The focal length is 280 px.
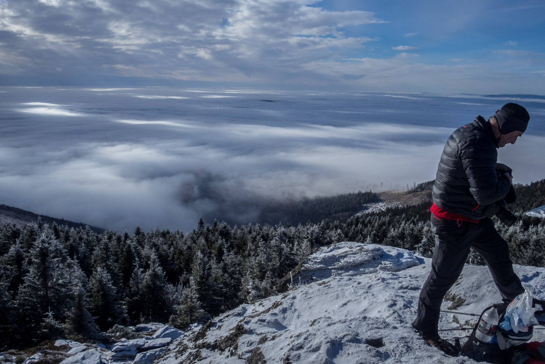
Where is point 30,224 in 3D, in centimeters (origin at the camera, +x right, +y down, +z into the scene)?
(-4823, 853, 5616)

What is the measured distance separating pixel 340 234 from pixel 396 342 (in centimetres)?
5494

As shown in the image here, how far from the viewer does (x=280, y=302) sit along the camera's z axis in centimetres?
764

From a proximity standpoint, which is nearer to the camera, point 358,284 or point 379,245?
point 358,284

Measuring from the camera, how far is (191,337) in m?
7.09

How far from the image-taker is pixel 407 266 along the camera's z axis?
10.6 meters

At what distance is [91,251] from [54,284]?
117 ft

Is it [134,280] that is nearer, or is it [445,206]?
[445,206]

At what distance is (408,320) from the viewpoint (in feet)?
18.6

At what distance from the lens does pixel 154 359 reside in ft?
25.1

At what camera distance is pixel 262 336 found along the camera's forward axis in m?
5.64

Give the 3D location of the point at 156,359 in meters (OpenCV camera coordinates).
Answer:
(-2.91, 4.44, 7.09)

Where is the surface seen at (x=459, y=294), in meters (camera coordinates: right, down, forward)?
(4.23, 2.56, 6.40)

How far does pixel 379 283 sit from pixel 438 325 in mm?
2163

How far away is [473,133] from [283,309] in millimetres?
5659

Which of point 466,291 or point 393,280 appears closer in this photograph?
point 466,291

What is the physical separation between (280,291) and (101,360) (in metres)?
6.14

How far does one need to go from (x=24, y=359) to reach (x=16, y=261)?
2580 cm

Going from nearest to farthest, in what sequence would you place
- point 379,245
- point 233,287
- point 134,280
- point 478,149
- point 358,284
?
point 478,149 → point 358,284 → point 379,245 → point 134,280 → point 233,287

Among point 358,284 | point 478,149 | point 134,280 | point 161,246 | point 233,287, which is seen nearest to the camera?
point 478,149

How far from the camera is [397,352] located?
4.46 metres

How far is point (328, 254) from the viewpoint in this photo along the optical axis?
12672mm

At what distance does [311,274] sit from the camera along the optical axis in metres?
11.7
